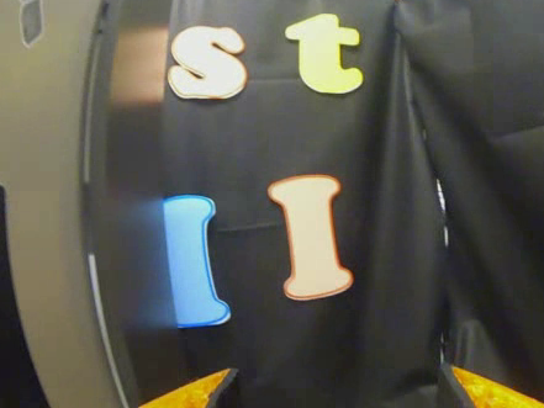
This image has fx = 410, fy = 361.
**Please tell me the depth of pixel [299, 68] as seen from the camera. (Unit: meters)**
0.94 m

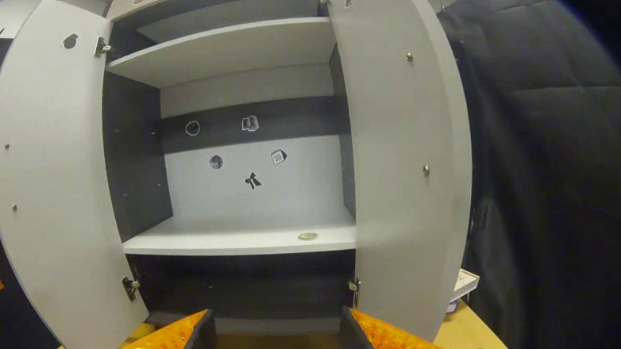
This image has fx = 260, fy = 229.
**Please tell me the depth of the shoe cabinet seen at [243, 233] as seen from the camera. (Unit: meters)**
0.46 m

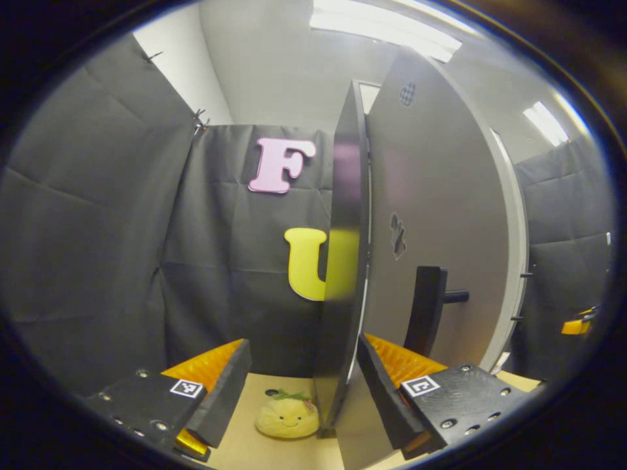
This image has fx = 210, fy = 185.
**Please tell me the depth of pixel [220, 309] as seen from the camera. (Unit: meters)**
0.76 m

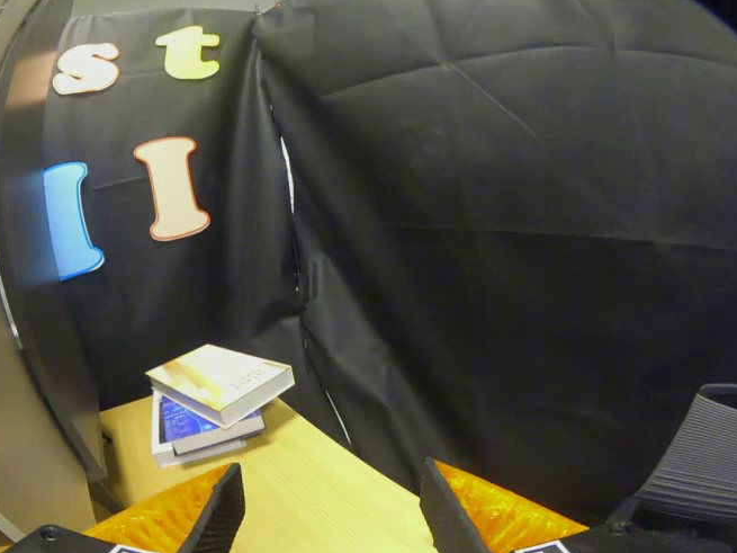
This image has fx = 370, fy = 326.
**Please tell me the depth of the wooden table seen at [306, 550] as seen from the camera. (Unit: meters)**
0.32 m

